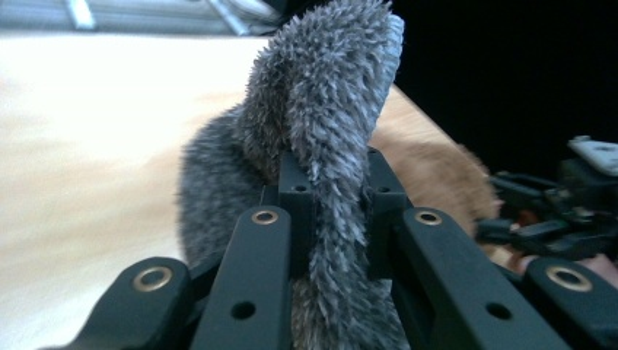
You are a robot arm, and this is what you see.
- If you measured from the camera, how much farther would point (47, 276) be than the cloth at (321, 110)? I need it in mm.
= 114
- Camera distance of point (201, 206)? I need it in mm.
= 132
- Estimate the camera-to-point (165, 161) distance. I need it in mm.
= 305
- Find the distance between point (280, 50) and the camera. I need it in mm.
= 116
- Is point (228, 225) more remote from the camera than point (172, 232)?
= no
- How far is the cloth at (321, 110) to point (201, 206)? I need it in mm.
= 69
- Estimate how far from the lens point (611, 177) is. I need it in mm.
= 251
